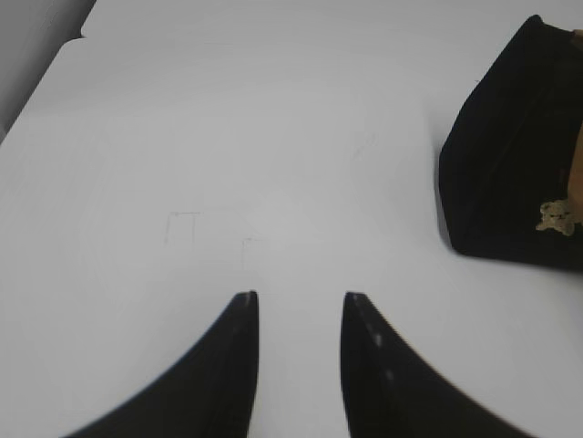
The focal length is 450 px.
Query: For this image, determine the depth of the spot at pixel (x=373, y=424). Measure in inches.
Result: 3.2 in.
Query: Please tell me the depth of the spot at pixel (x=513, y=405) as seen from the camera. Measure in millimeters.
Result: 299 mm.
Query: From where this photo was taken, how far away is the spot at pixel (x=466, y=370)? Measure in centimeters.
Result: 31.4 cm.
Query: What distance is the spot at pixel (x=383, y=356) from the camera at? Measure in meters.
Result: 0.085 m.
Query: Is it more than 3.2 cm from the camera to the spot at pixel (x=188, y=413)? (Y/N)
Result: Y.
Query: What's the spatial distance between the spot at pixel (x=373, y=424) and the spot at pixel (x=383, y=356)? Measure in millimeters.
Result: 12 mm.
